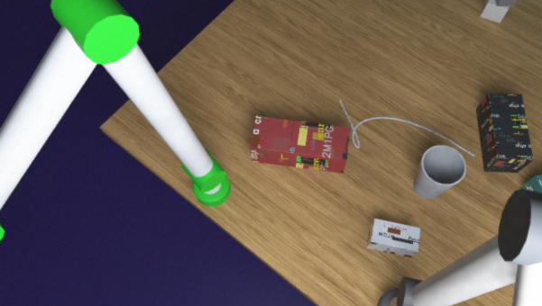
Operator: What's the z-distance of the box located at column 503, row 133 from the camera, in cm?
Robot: Its depth is about 85.7 centimeters.
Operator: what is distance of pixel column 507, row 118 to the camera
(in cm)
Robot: The depth is 86.9 centimeters.
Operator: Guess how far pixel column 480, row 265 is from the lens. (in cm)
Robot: 40.2 centimeters.
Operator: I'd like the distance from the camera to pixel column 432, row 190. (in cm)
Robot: Roughly 81.9 centimeters from the viewpoint.
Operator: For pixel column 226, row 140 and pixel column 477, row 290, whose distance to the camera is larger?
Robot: My answer is pixel column 226, row 140.
